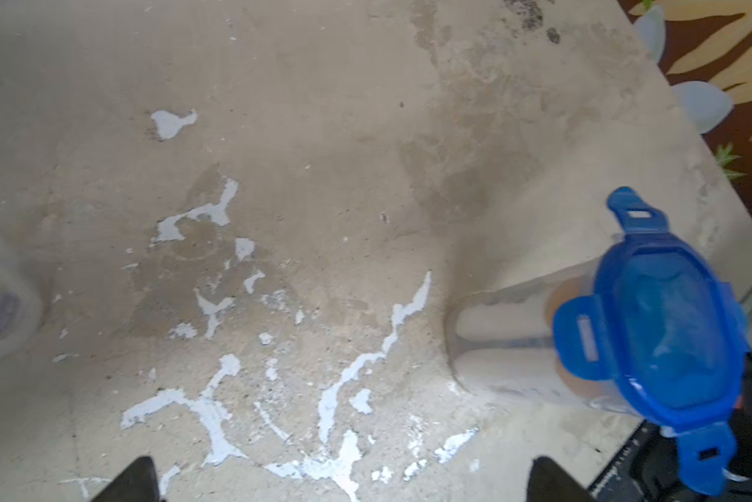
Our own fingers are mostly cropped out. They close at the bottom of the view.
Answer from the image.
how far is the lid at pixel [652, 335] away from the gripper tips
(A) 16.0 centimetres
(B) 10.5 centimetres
A
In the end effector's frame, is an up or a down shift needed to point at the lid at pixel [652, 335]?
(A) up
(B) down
B
